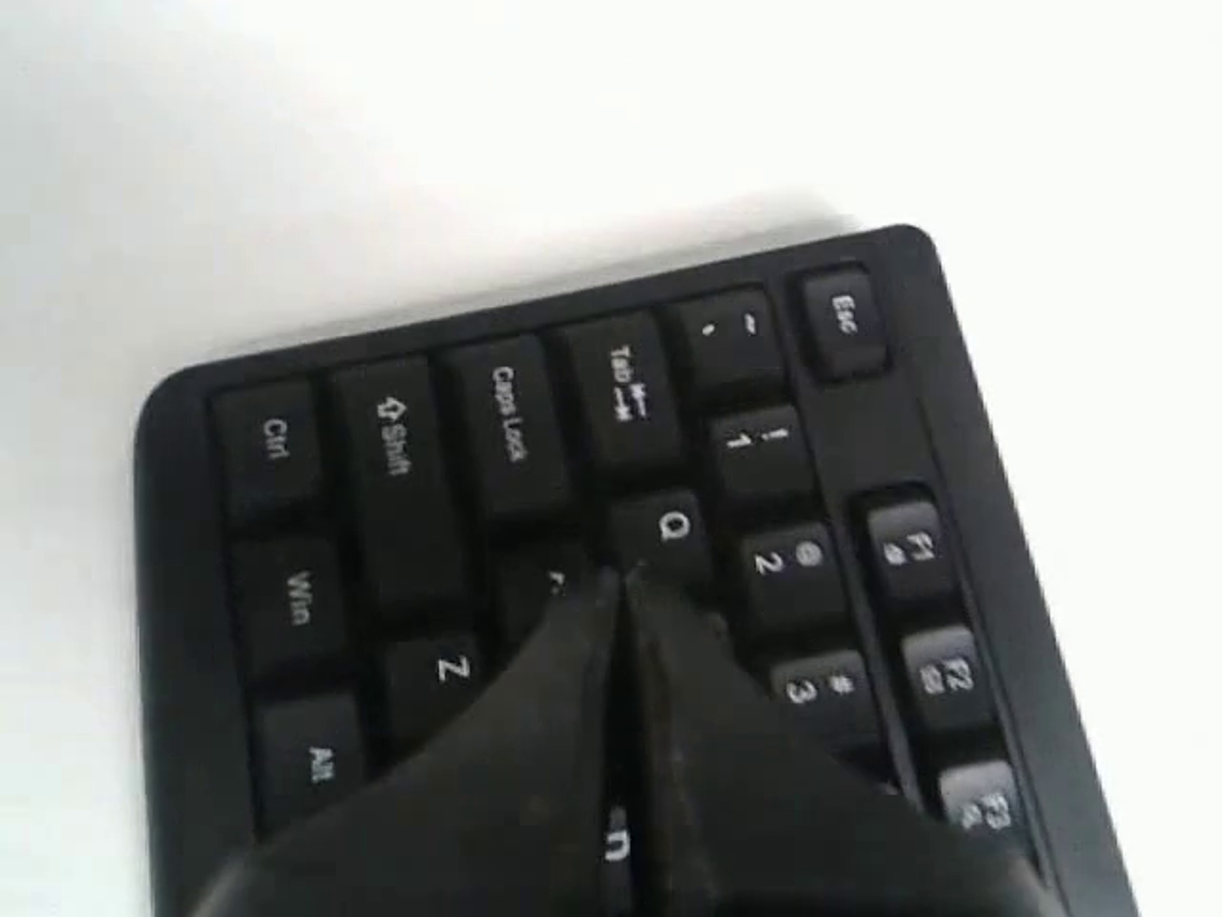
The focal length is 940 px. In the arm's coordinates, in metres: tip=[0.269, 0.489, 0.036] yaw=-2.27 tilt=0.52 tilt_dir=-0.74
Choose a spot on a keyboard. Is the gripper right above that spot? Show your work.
Keyboard: at (501, 438)
Spot straight below the gripper: (606, 653)
Offset right in the image ≈ -0.018 m
Offset up in the image ≈ 0.034 m
Image right, in the arm's axes = (cos(yaw), sin(yaw)) = (cos(-2.27), sin(-2.27)) = (-0.644, -0.765)
Image up, in the arm's axes = (-sin(yaw), cos(yaw)) = (0.765, -0.644)
Move = offset right × image right + offset up × image up = -0.018 × (-0.644, -0.765) + 0.034 × (0.765, -0.644) = (0.038, -0.008) m
Target = tip + move = (0.269, 0.489) + (0.038, -0.008) = (0.307, 0.481) m
Length of the move = √(0.038² + (-0.008)²) = 0.039 m
Lined up (within 0.02 m)? 0.039 ≥ 0.02, so no
